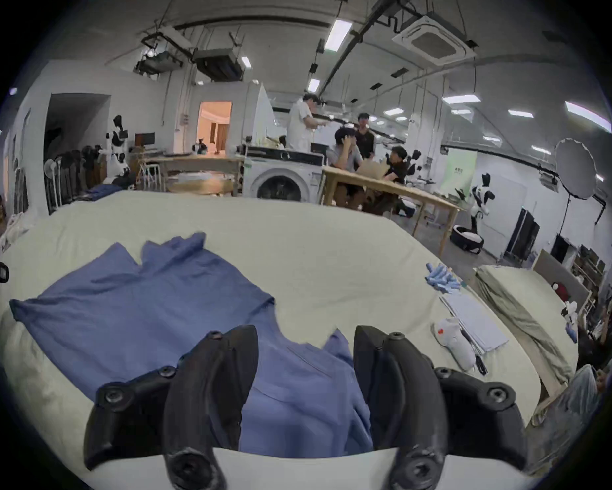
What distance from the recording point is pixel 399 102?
17.608 ft

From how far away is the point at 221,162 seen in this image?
1330mm

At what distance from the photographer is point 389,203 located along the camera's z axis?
2.229 m

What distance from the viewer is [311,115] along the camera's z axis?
1.989m

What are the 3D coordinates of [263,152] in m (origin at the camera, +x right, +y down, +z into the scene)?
(-0.309, -0.671, 1.245)

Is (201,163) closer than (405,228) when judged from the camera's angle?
Yes

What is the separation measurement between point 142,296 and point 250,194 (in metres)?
1.248

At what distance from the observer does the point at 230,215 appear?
0.673 m

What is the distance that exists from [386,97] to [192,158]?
8.395m

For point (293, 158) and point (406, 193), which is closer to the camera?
point (293, 158)

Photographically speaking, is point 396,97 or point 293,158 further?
point 396,97

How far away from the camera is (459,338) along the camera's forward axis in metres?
0.250

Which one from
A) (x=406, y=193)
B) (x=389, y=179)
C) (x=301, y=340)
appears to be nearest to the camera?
(x=301, y=340)

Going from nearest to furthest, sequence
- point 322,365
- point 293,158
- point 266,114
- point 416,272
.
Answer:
point 322,365, point 416,272, point 293,158, point 266,114

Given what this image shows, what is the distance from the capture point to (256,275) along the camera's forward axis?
38.7 centimetres

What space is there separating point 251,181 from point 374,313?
1295mm

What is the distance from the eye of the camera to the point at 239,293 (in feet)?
1.047

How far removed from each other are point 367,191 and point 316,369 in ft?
7.376

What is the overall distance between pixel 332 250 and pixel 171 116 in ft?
21.433

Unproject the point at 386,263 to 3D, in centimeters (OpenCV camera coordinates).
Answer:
(24.7, 5.7, 54.0)

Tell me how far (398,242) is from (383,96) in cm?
873.7

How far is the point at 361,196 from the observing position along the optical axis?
6.920 feet

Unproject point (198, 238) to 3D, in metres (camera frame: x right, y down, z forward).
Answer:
(-0.257, -0.015, 0.401)
